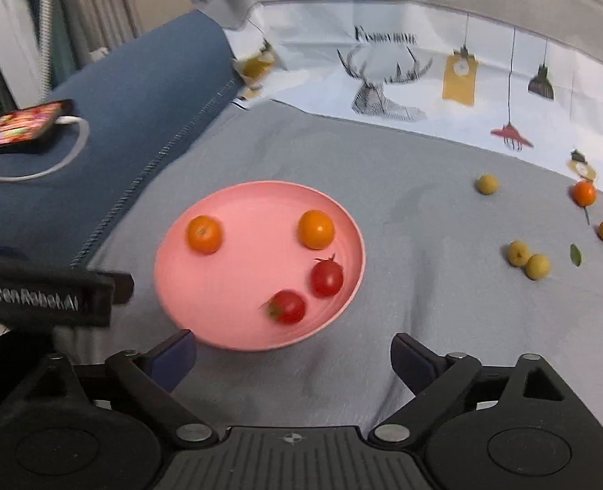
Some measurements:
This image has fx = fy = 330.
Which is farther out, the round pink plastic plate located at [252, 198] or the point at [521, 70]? The point at [521, 70]
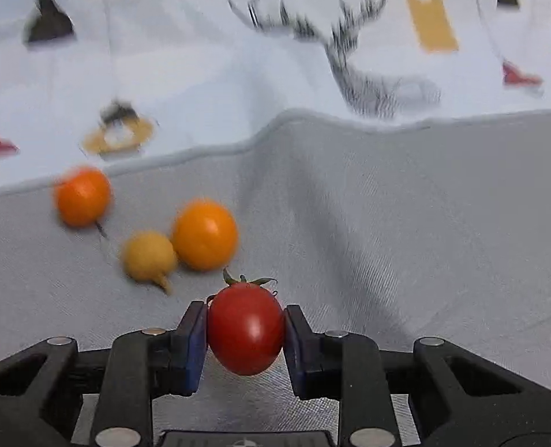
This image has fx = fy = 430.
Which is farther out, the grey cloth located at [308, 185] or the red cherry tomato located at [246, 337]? The grey cloth
